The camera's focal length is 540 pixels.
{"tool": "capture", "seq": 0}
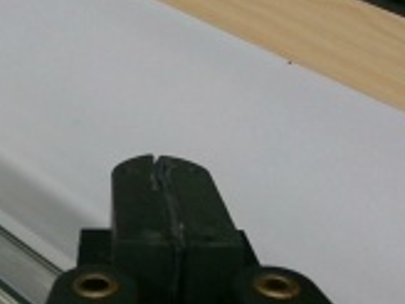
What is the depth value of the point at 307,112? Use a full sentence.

In this image, the depth of the point at 307,112 is roughly 32.0 cm.

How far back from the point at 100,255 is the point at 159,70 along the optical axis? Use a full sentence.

How much farther the point at 159,70 is than the point at 100,255 from the camera: 24.7 cm.

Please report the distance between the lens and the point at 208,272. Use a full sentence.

The depth of the point at 208,272 is 7.7 cm.

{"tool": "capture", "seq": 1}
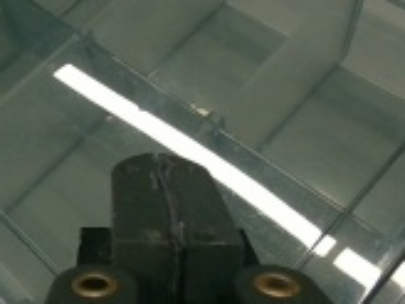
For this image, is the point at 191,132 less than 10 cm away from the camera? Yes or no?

No.

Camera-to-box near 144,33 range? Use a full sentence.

The box near 144,33 lies at roughly 17.5 cm from the camera.

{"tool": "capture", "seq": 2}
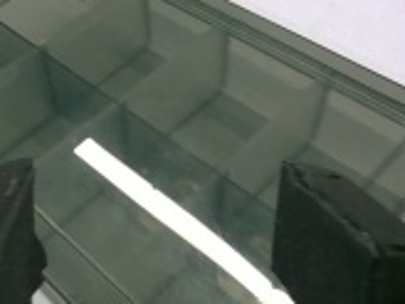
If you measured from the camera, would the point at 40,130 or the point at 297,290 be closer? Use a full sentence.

In the depth comparison of the point at 40,130 and the point at 297,290, the closer one is the point at 297,290.

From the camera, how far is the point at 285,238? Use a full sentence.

The camera sees the point at 285,238 at a depth of 10.1 cm.

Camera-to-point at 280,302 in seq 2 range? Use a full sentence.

The depth at the point at 280,302 in seq 2 is 15.0 cm.

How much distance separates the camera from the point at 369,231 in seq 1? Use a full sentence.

The point at 369,231 in seq 1 appears at a camera distance of 11.8 cm.

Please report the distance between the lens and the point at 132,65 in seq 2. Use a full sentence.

Measured from the camera, the point at 132,65 in seq 2 is 27.0 cm away.

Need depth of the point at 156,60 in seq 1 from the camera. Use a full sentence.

The distance from the camera to the point at 156,60 in seq 1 is 19.0 cm.

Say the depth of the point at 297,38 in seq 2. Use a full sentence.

The point at 297,38 in seq 2 appears at a camera distance of 22.0 cm.

